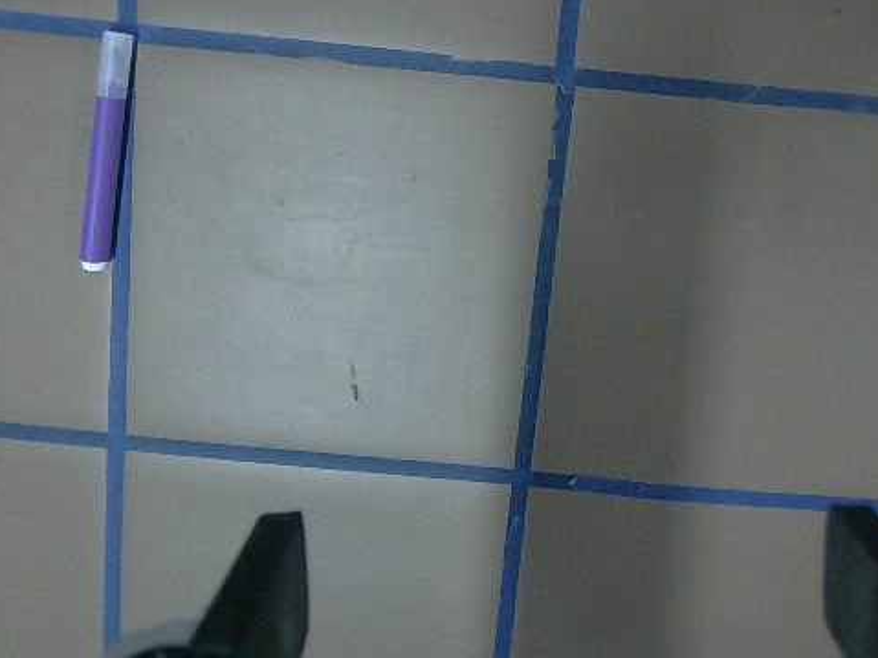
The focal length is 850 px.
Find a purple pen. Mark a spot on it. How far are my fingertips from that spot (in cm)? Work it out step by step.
Where the fingertips would meet: pixel (560, 526), depth: about 16.0 cm
Purple pen: pixel (96, 250), depth: about 47.4 cm
Ahead = object depth - fingertip depth = 47.4 - 16.0 = 31.4 cm
Right of the fingertips: about -23.5 cm
Down from the fingertips: about -4.2 cm
Distance = sqrt(ahead^2 + right^2 + down^2) = sqrt(31.4^2 + (-23.5)^2 + (-4.2)^2) = 39.4 cm
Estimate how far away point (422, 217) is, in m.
0.483
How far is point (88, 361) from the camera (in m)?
0.499
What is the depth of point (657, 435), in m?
0.507
